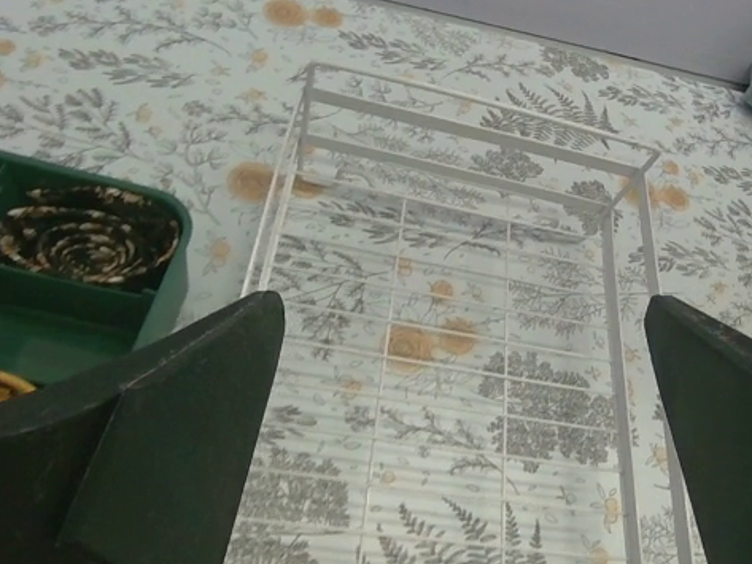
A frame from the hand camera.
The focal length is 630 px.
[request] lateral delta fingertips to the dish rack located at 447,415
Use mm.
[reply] left: 15
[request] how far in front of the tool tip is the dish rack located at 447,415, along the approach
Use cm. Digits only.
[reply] 10.5
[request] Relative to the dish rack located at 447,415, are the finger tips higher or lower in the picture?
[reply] higher
